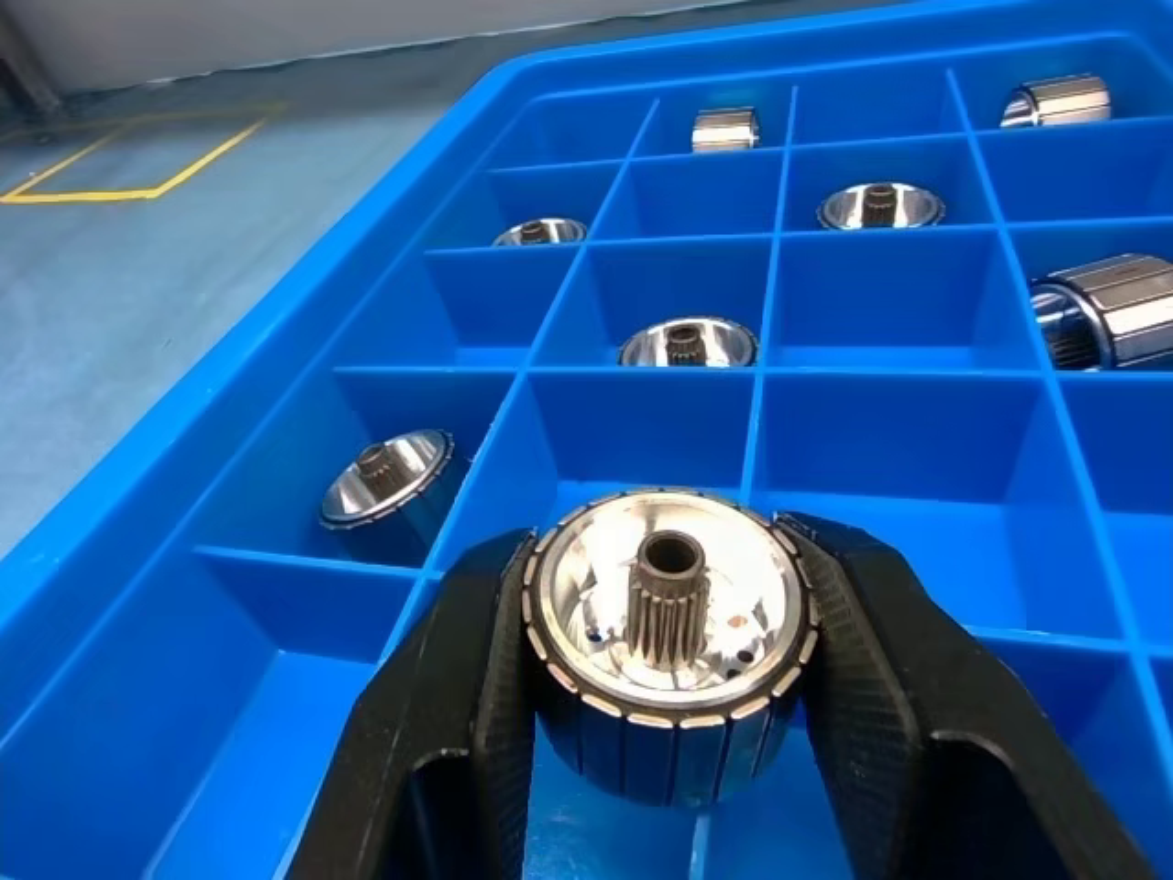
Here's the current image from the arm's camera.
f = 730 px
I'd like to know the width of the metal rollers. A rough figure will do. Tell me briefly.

About 3 cm across.

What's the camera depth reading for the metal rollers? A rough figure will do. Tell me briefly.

About 8 cm.

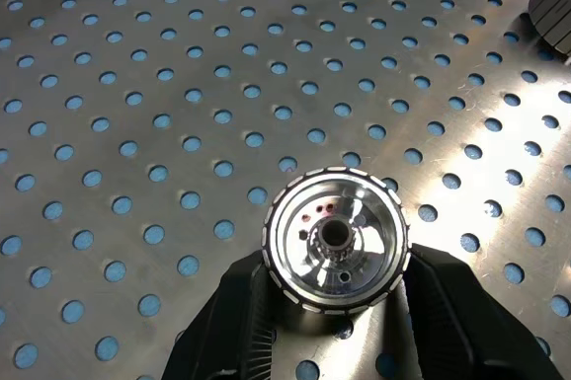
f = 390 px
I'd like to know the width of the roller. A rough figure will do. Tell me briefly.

About 4 cm across.

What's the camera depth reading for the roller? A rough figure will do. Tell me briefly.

About 10 cm.

